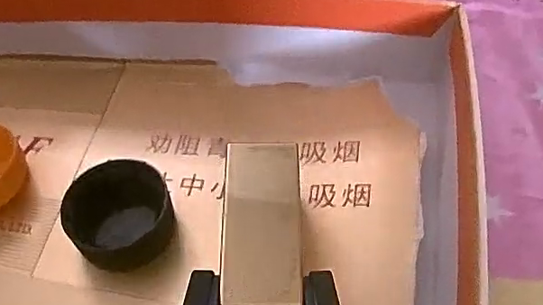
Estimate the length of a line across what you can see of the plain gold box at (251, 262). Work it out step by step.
Actual span: about 1.8 cm
Opposite edges: (219, 262), (302, 262)
Span in pixels = 302 - 219 = 83 px
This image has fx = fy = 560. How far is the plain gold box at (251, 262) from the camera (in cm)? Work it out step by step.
Distance from the camera = focal length * actual span / span in pixels = 560 * 1.8 / 83 = 12.1 cm
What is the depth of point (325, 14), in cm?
16.4
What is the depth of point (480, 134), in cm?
12.5
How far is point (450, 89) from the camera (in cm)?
14.9
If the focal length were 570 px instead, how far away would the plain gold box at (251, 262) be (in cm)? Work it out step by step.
Distance from the camera = focal length * actual span / span in pixels = 570 * 1.8 / 83 = 12.4 cm
